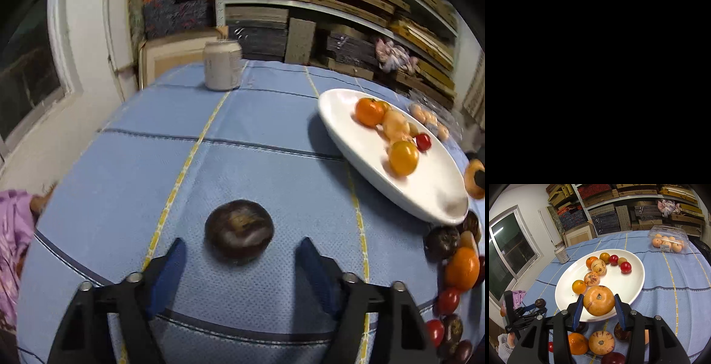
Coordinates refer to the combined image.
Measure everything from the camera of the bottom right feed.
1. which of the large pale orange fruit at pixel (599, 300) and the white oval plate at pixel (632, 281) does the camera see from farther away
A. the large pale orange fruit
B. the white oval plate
B
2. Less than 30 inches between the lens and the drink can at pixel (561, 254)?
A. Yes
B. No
A
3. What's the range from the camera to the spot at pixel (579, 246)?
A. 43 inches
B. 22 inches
B
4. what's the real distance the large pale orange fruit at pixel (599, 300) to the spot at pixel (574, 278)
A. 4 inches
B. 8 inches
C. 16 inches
B
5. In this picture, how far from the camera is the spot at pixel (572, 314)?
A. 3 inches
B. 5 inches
A
